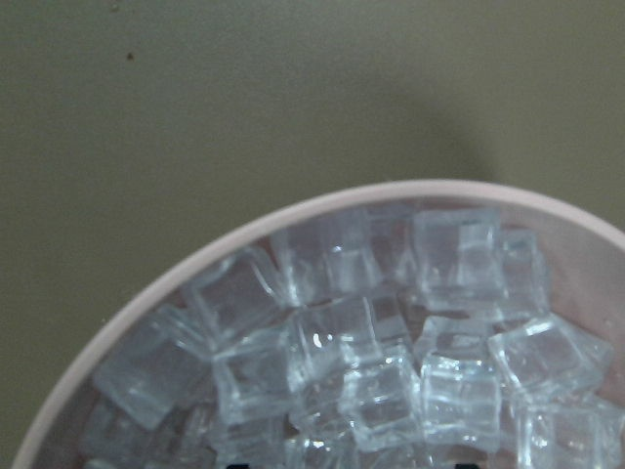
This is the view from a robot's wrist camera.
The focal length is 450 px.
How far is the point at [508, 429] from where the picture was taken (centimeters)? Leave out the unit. 14.8
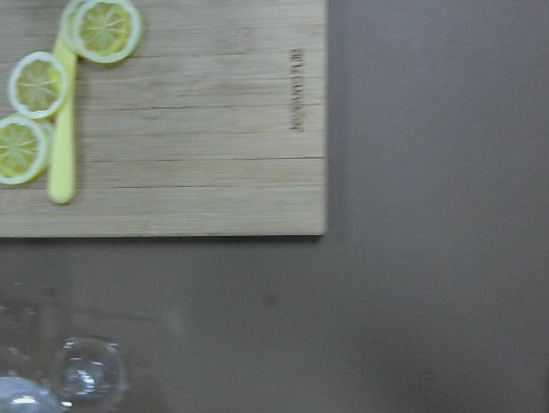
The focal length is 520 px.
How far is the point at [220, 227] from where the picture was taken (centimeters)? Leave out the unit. 43.1
